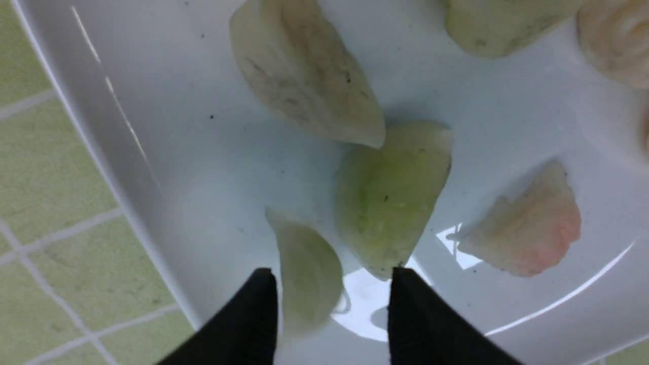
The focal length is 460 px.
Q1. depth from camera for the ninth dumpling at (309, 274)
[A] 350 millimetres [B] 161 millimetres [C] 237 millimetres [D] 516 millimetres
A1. [B]

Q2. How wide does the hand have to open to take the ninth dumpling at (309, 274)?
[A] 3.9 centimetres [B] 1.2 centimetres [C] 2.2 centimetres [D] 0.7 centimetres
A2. [C]

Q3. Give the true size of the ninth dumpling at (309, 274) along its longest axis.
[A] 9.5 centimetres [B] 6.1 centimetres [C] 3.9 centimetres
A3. [C]

